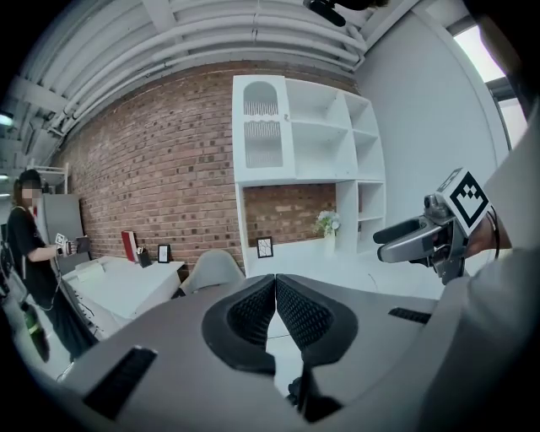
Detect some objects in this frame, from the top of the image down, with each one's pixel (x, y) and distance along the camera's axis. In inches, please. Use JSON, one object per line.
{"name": "white shelf cabinet", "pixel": [285, 131], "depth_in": 22.7}
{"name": "white flower vase", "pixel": [330, 240], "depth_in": 32.2}
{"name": "black picture frame", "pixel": [165, 248], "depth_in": 32.6}
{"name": "white chair", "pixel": [213, 267], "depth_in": 33.7}

